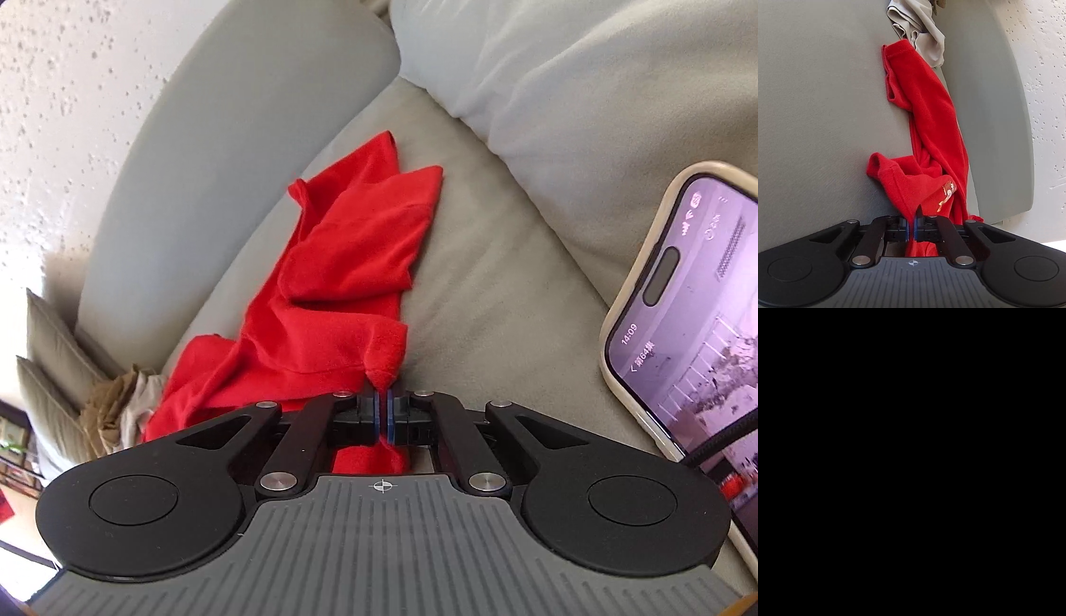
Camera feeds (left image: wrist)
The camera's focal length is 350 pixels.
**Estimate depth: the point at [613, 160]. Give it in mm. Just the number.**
94

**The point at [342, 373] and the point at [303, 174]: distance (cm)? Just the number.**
30.2

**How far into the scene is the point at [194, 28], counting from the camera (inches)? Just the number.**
14.1

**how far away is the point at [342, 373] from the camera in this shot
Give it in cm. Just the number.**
16.4

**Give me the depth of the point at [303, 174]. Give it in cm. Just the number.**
39.0

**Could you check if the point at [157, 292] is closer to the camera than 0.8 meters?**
yes

